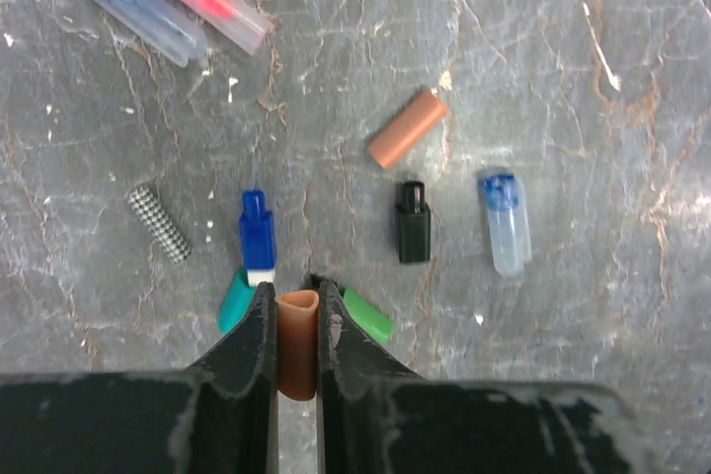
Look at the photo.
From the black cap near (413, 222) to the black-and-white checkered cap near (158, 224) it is 105 mm.
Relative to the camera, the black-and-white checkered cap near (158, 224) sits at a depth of 179 mm.
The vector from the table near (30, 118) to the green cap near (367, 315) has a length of 163 mm.
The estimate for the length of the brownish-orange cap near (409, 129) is 30 mm.
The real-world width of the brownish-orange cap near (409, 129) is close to 12 mm.
